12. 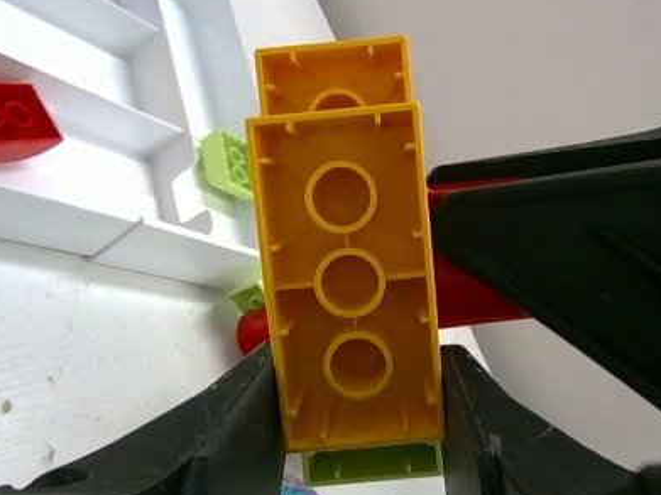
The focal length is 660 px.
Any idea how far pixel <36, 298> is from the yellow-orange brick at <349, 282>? Approx. 23.4cm
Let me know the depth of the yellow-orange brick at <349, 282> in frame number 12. Approx. 12.7cm
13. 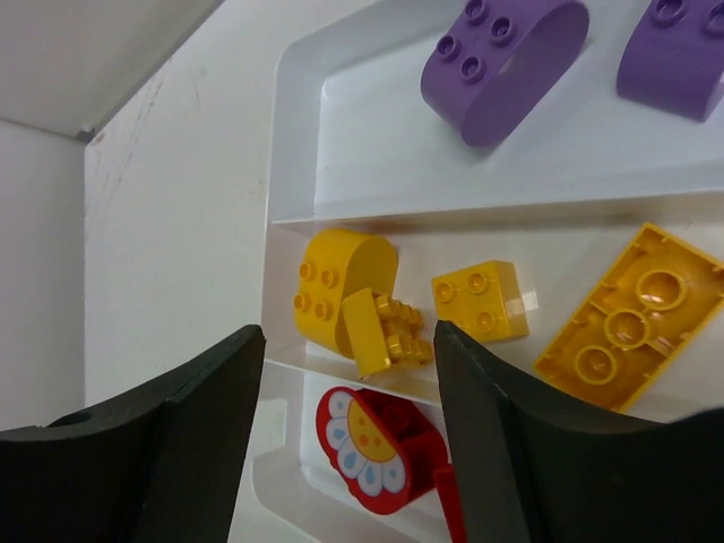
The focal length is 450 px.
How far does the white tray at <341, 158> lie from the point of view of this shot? Approx. 26.9cm
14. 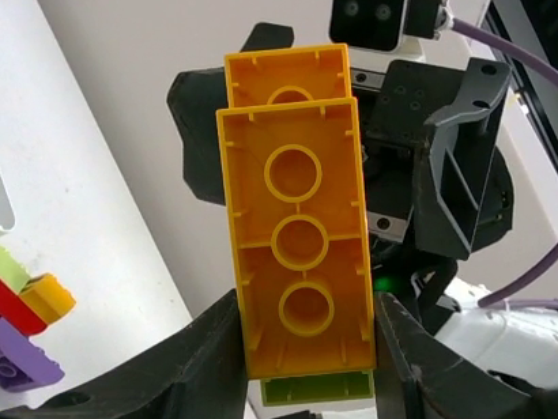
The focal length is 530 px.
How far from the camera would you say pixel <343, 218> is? Approx. 12.6cm
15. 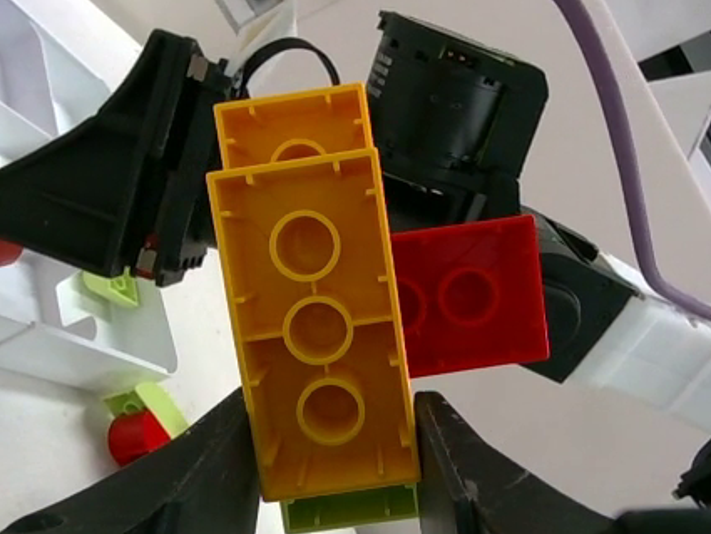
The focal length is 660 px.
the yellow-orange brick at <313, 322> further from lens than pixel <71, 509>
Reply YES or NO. YES
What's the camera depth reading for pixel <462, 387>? Approx. 80.1cm
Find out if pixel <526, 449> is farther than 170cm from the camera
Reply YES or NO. NO
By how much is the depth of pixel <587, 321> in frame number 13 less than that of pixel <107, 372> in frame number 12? 17.3cm
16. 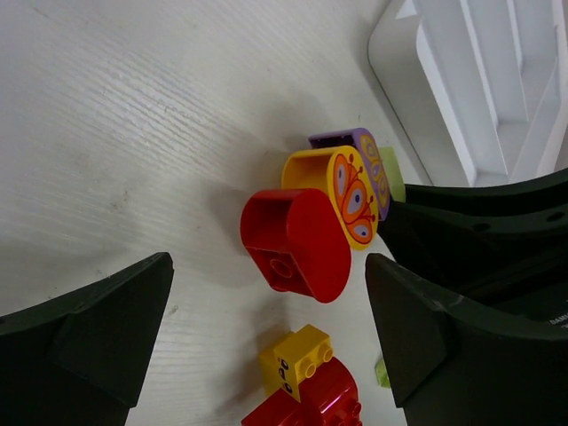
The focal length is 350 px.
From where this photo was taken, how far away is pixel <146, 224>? Approx. 16.4cm
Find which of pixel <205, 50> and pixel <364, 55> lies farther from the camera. Pixel <364, 55>
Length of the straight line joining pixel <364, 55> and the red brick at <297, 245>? Approx. 16.2cm
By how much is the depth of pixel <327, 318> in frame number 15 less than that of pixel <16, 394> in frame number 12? 15.6cm
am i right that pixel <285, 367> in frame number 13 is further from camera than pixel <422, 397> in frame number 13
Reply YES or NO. YES
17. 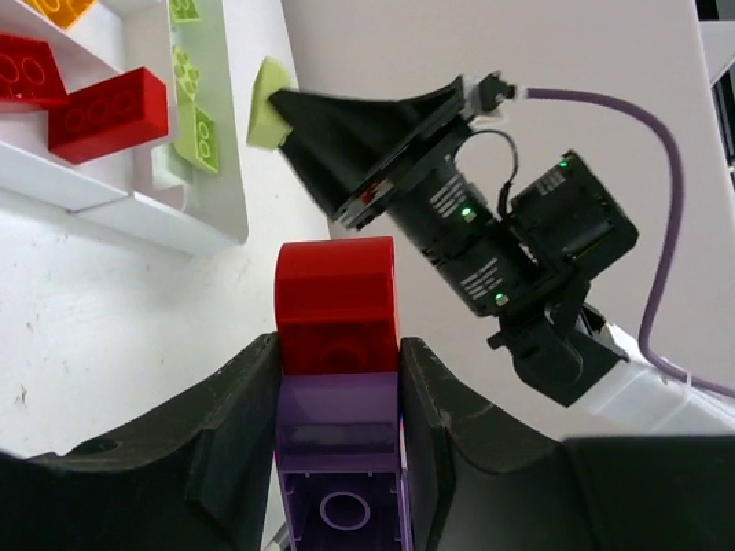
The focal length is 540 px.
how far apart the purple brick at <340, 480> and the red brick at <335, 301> Approx. 4.6cm
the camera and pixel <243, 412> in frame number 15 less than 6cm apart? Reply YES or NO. NO
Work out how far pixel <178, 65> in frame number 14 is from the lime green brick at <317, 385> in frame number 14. Approx. 76.1cm
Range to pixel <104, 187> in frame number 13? Approx. 53.5cm
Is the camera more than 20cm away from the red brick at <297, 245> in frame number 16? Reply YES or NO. NO
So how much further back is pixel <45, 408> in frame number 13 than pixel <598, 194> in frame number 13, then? Approx. 39.1cm
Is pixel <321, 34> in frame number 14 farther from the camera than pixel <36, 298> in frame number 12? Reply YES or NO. YES
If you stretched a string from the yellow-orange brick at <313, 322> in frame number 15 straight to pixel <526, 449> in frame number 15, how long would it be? Approx. 70.9cm
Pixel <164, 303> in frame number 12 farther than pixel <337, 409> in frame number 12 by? Approx. 25.0cm
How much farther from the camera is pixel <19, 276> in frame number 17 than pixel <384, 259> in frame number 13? 3.6cm
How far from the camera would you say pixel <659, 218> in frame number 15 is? Approx. 77.1cm
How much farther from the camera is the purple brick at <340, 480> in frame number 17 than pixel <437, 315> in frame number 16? 5.7cm
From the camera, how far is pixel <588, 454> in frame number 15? Approx. 75.0cm
